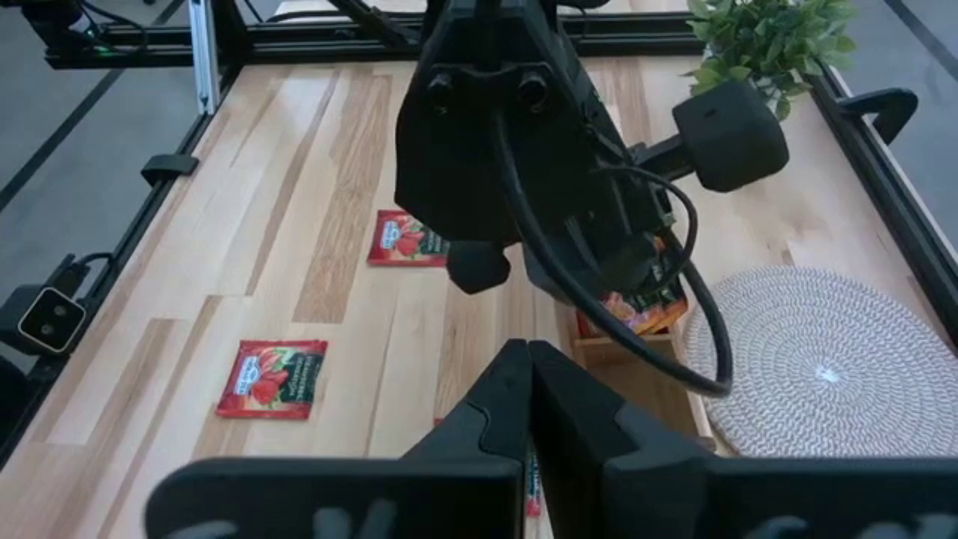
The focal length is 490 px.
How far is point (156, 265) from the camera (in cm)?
46.4
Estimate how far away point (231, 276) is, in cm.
45.1
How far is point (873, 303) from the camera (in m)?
0.39
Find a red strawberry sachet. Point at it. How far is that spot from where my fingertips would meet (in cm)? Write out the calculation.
Where the fingertips would meet: pixel (526, 356), depth ≈ 10.9 cm
Red strawberry sachet: pixel (271, 384), depth ≈ 38.0 cm
Ahead = object depth - fingertip depth = 38.0 - 10.9 = 27.1 cm
Right of the fingertips ≈ -17.3 cm
Down from the fingertips ≈ 6.8 cm
Straight-line distance = √(ahead² + right² + down²) = √(27.1² + (-17.3)² + 6.8²) = 32.9 cm
